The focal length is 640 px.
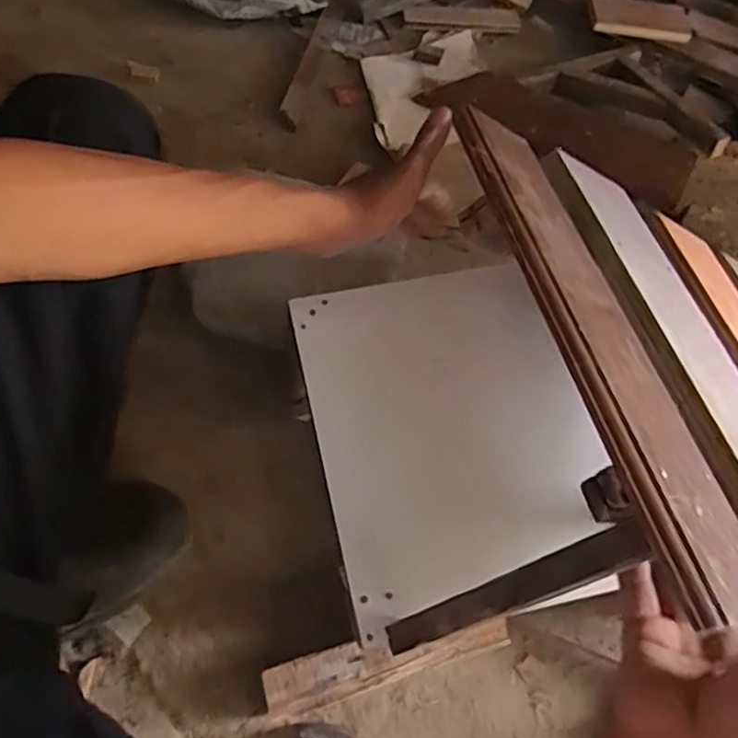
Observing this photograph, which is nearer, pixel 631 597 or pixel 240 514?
pixel 631 597

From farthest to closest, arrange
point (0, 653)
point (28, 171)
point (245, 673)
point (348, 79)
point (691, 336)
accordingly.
point (348, 79) → point (245, 673) → point (691, 336) → point (0, 653) → point (28, 171)

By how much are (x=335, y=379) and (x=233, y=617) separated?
290 mm

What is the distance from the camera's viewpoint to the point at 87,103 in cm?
40.3

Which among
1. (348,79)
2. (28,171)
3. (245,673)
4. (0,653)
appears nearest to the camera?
(28,171)

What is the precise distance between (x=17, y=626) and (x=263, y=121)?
0.685 metres

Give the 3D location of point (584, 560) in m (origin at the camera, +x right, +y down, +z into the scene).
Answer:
(0.115, 0.103, 0.376)

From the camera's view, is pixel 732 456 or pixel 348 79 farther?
pixel 348 79

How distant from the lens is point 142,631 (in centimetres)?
63.7

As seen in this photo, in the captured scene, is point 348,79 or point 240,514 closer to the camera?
point 240,514

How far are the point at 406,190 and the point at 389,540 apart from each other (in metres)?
0.265

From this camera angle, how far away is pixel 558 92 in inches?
35.57

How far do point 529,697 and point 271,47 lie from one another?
87.5 cm

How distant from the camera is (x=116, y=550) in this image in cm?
57.7

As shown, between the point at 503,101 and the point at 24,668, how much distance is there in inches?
33.63

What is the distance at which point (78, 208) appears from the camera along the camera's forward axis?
1.032 ft

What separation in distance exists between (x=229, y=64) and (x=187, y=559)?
0.672 metres

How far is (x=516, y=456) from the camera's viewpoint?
0.522 m

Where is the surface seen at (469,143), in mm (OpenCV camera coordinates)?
(68, -160, 443)

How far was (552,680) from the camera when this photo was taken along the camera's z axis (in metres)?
0.676

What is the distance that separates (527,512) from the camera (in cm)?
50.4

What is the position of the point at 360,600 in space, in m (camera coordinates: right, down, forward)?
(-0.010, 0.166, 0.482)

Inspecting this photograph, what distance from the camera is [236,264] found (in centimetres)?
66.4
